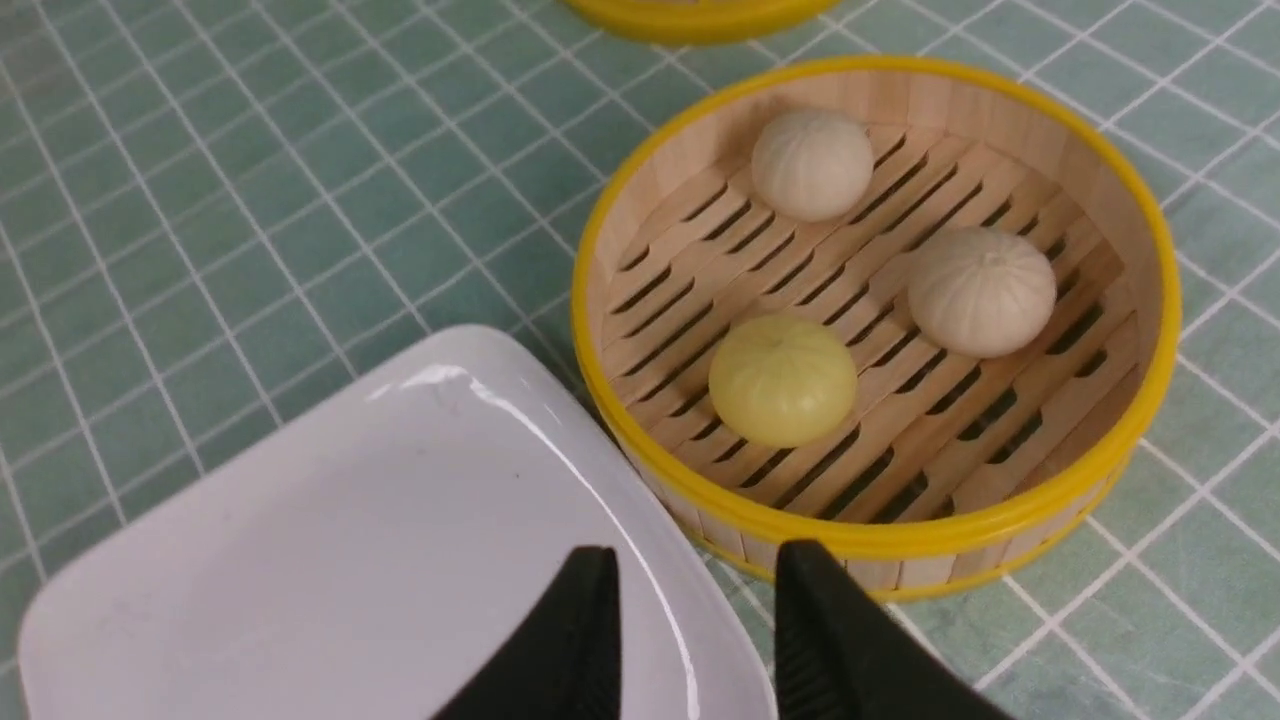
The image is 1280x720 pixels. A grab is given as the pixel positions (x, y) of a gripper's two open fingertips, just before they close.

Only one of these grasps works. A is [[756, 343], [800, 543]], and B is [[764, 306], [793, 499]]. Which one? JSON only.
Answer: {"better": "B", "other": "blocked"}

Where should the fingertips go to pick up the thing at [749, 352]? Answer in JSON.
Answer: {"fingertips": [[688, 407], [883, 388]]}

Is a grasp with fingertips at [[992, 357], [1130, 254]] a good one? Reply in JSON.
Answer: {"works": false, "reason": "finger_hits_object"}

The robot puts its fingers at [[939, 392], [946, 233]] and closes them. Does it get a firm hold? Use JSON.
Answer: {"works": true}

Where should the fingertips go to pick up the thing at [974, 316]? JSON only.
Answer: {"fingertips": [[879, 291], [1078, 328]]}

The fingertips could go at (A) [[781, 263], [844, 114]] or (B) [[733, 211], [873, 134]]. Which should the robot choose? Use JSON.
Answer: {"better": "B", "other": "blocked"}

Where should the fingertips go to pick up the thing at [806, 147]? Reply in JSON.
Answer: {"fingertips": [[731, 191], [897, 179]]}

